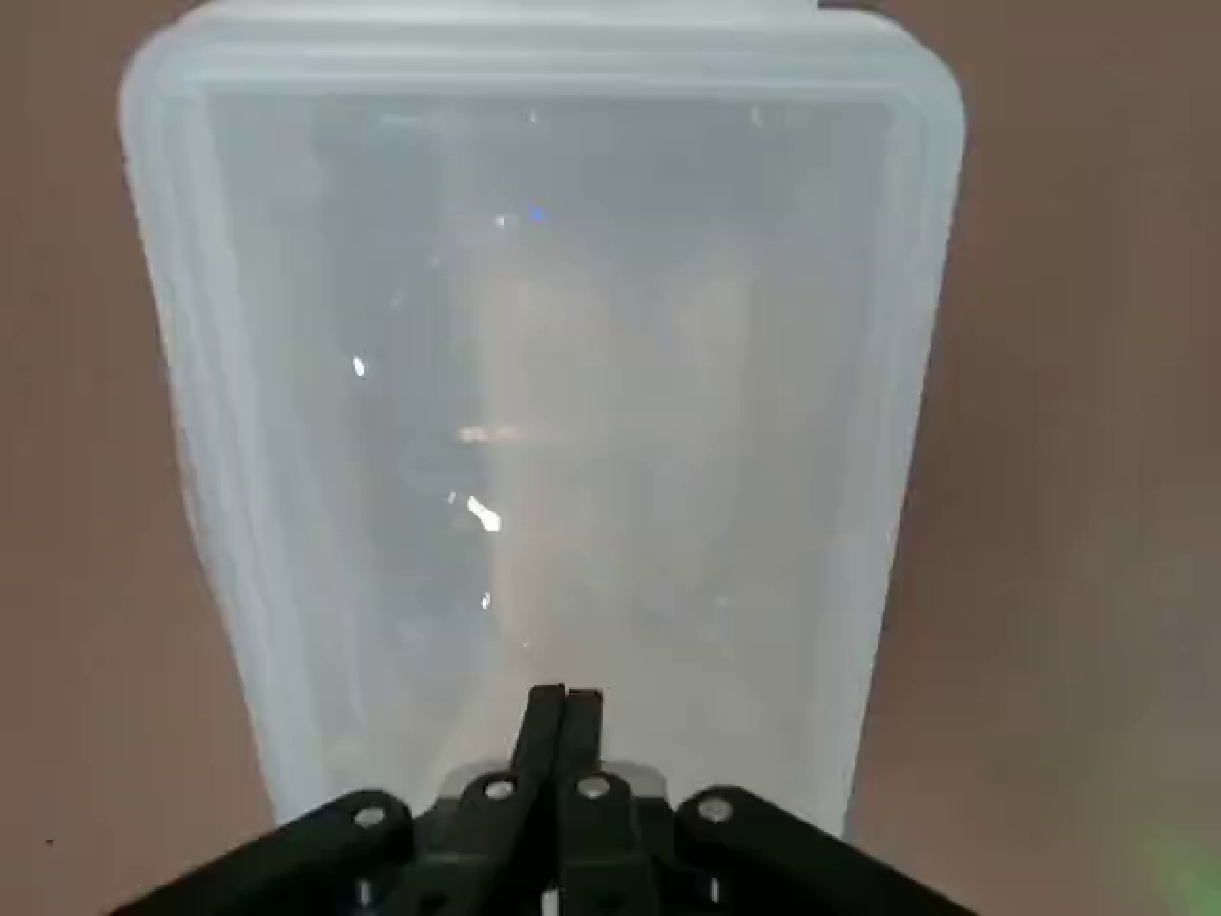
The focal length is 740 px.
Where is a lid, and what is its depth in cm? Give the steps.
Location: (548, 300)
Edges: (175, 404), (913, 419)
Apparent span = sqrt((913 - 175)^2 + (419 - 404)^2) = 738 px
Real span ≈ 25.8 cm
Depth = focal length * real span / apparent span = 740 * 25.8 / 738 = 25.9 cm
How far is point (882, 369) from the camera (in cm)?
25.8
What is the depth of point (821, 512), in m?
0.276
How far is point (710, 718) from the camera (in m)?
0.302
